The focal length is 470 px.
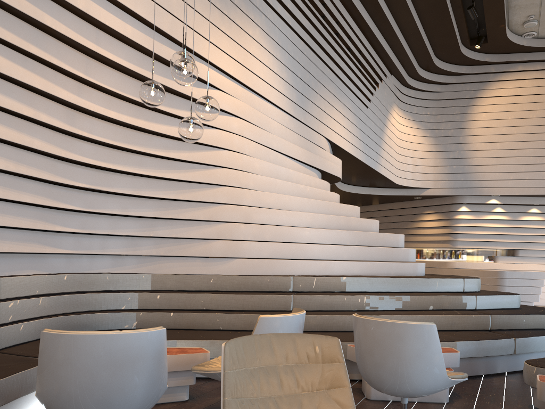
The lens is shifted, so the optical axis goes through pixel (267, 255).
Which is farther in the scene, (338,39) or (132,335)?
(338,39)

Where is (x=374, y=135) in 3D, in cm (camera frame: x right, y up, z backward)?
(213, 237, -928)

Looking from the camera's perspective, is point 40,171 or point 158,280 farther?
point 158,280

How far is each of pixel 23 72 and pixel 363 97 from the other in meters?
6.69

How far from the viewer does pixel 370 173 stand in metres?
9.79

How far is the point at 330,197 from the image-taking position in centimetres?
616

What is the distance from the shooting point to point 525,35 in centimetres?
1035

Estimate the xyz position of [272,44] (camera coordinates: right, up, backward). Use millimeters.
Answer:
(59, 2415, -5377)

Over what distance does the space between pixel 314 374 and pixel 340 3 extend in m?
7.11

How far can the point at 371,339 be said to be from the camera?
2800 mm

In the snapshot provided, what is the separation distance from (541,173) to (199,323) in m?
9.85

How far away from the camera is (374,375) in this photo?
2.82 metres

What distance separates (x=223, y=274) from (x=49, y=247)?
165 cm

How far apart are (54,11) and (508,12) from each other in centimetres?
958

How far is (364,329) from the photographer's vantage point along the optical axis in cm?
284

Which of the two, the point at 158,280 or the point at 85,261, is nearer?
the point at 85,261

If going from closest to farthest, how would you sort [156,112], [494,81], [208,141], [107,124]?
[107,124] → [156,112] → [208,141] → [494,81]

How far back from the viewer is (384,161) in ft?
32.6

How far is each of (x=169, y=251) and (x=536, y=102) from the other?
33.8ft

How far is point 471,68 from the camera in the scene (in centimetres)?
1116

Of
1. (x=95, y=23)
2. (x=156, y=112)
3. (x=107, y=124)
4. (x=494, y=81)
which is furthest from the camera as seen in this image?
(x=494, y=81)

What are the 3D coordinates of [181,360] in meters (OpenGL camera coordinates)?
(-0.63, -0.78, -3.46)

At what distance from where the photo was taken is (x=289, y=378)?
6.75 ft
